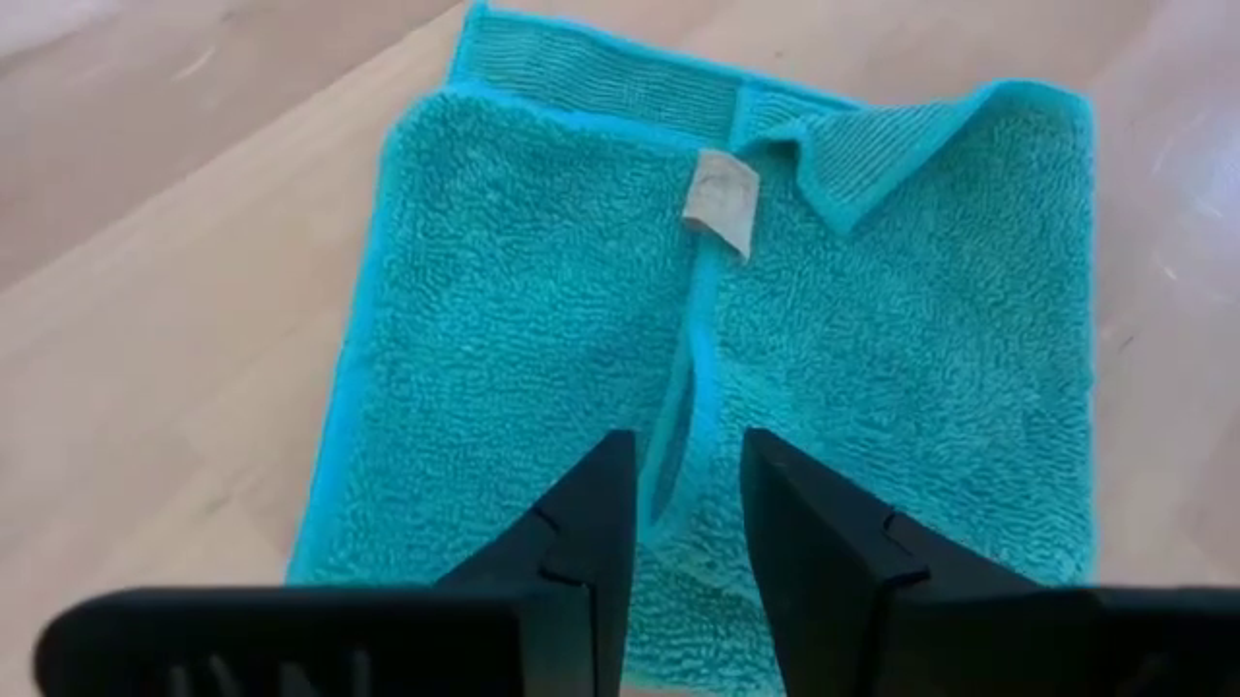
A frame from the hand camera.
Q: Looking at this image, is the small white tag too wide for a gripper whose fingers open to 0.03 m?
A: nope
Q: Toward the small white tag in the image: is the teal towel located at (x=566, y=320) moved up or down?
A: up
